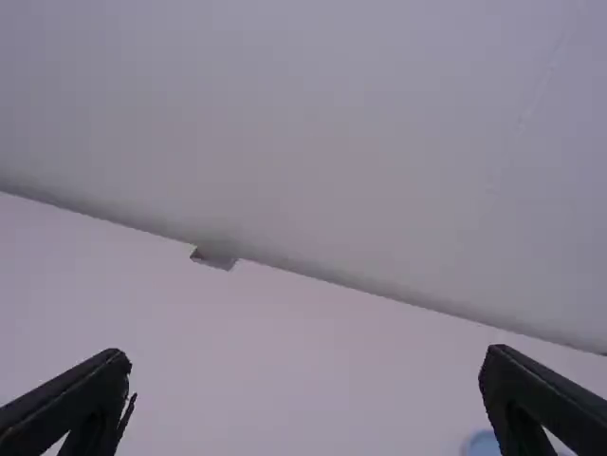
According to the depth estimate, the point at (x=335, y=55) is 38 cm from the camera.
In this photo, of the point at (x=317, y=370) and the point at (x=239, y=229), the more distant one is the point at (x=239, y=229).
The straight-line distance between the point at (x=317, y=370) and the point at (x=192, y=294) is 19 cm.
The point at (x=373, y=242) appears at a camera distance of 50 cm.
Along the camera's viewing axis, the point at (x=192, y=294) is 49 cm out.
